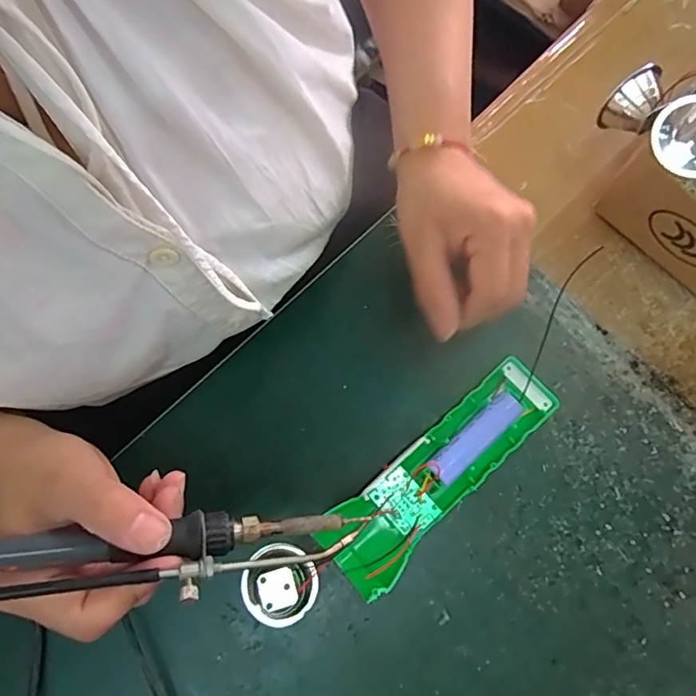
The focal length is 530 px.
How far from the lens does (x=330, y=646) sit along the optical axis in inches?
11.91

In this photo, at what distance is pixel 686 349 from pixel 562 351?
0.246ft

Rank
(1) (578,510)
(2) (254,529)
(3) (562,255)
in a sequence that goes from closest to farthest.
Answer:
1. (2) (254,529)
2. (1) (578,510)
3. (3) (562,255)

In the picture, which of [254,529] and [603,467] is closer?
[254,529]

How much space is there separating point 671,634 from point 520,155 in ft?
1.03

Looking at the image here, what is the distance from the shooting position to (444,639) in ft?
0.98

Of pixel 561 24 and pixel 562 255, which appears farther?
pixel 561 24

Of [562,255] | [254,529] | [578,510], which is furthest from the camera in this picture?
[562,255]

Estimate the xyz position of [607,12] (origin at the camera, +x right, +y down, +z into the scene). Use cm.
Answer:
(19.6, -25.3, 39.8)

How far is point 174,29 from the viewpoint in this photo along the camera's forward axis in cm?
19.2

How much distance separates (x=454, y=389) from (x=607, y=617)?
15.5 cm

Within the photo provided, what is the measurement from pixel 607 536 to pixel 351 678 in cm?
17.0

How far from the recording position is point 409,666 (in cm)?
29.7

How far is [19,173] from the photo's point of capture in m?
0.19

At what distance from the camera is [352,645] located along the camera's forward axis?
302 mm

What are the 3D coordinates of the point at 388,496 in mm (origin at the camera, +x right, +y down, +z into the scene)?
(23, 84, 299)

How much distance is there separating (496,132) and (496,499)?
0.835 feet

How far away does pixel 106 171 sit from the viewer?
0.20 metres

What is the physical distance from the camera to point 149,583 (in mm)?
224

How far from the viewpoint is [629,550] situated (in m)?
0.31

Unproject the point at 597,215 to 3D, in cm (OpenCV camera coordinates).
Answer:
(16.8, -8.9, 35.5)

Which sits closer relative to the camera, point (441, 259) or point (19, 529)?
point (19, 529)

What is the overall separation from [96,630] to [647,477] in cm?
30.7
